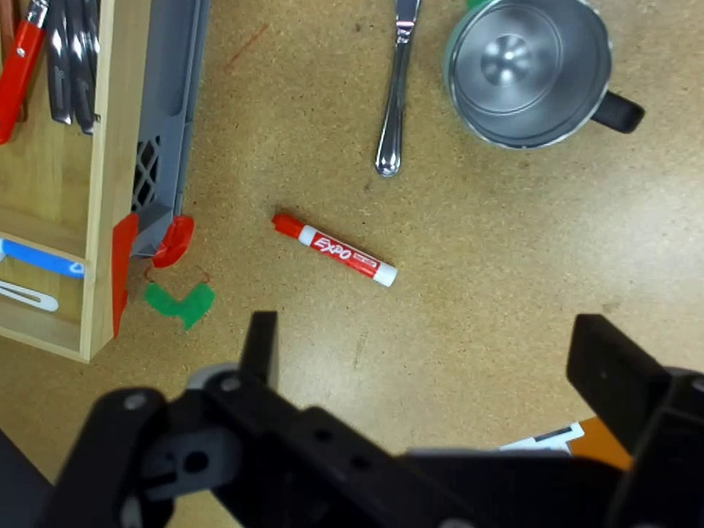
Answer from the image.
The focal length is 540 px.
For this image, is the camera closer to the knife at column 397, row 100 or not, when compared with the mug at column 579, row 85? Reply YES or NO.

NO

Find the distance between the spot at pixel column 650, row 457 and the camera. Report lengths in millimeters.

89 millimeters

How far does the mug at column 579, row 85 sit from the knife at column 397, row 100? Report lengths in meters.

0.140 meters

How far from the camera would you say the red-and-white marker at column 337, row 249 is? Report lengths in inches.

19.5 inches

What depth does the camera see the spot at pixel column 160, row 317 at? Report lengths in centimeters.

58.1 centimeters

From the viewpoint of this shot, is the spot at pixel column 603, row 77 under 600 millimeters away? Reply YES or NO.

YES

